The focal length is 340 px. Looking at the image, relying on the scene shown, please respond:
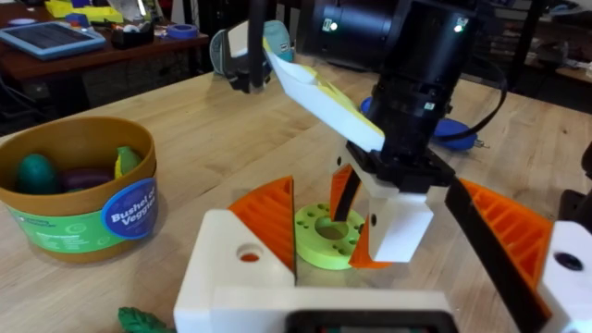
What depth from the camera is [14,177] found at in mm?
317

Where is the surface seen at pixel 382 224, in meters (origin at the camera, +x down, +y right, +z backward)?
(0.041, 0.067, -0.254)

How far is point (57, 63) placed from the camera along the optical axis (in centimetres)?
107.9

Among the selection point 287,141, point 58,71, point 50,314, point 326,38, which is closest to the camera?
point 326,38

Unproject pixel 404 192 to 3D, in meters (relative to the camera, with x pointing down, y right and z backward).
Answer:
(0.017, 0.080, -0.242)

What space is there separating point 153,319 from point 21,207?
0.460ft

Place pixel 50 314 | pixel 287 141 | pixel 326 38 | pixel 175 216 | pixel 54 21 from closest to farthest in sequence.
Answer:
pixel 326 38, pixel 50 314, pixel 175 216, pixel 287 141, pixel 54 21

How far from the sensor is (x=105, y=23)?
4.198ft

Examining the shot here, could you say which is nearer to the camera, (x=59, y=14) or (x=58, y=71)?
(x=58, y=71)

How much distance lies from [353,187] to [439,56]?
0.139 m

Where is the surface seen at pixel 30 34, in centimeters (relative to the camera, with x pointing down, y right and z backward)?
(-45.7, -89.0, -113.8)

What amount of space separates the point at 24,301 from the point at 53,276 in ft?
0.094

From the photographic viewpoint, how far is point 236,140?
54.5cm

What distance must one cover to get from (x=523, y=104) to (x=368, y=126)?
2.328 ft

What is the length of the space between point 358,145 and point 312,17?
0.300 feet

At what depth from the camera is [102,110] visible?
599 millimetres

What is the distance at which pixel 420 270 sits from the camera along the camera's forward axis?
359 millimetres

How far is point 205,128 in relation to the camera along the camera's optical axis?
57.1 centimetres

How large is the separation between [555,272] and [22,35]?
150.6 centimetres

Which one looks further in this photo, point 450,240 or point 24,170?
point 450,240

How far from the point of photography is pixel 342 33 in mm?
219

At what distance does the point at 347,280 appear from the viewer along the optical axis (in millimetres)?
342

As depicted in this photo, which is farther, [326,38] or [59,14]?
[59,14]
